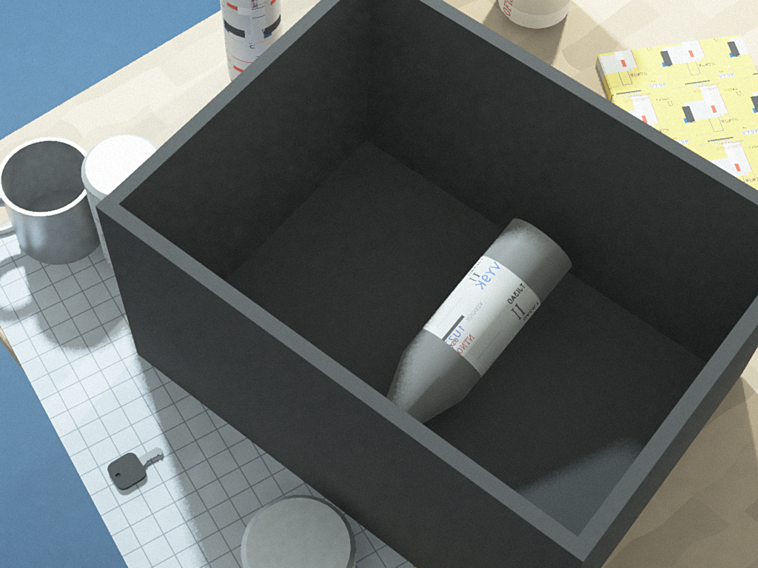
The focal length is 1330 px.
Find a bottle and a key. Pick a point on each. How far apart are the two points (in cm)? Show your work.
Bottle: at (477, 321), depth ≈ 102.0 cm
Key: at (131, 468), depth ≈ 103.9 cm
Offset across the image ≈ 29.4 cm
Depth offset = 103.9 − 102.0 = 1.9 cm
Total distance = √(offset across the image² + depth offset²) = √(29.4² + 1.9²) = 29.5 cm
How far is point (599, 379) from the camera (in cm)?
109.0
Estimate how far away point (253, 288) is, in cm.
112.5
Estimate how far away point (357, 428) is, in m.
0.877
